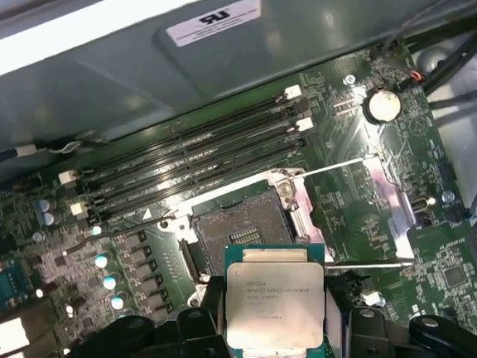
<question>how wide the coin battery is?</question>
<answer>approx. 1.0 inches</answer>
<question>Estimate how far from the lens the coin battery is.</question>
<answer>approx. 8.2 inches</answer>
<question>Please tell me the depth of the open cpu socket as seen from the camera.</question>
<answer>approx. 8.4 inches</answer>
